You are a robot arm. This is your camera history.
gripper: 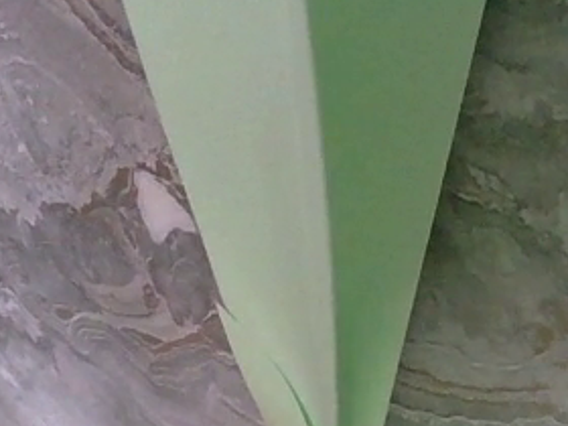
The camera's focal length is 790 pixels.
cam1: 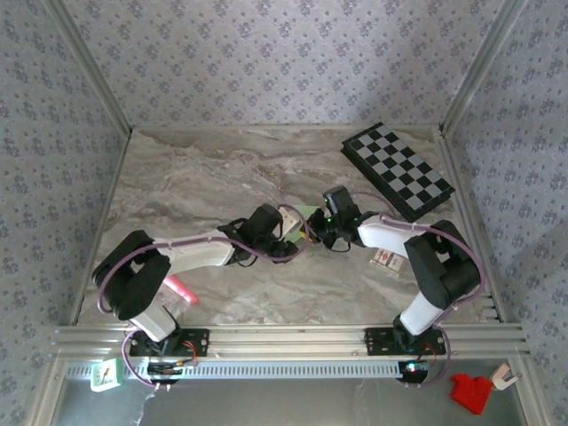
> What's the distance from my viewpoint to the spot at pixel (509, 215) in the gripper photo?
11.0 centimetres.
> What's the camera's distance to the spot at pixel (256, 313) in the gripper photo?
15.1 centimetres.
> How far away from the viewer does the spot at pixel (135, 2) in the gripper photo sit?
14.8 centimetres.
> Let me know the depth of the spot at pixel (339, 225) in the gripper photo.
12.0 centimetres.
